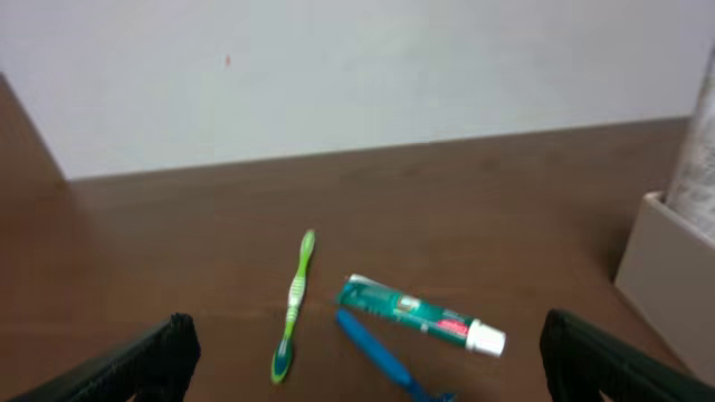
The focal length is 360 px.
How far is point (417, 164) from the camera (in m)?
0.546
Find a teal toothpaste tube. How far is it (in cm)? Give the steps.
Location: (365, 295)
Edge pixels: (343, 287), (504, 345)
Size in pixels = sqrt((504 - 343)^2 + (345 - 287)^2) = 171 px
True size ≈ 14.1 cm
Depth = focal length * true size / size in pixels = 360 * 14.1 / 171 = 29.7 cm
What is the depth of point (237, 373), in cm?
27.6
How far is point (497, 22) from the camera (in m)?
0.509
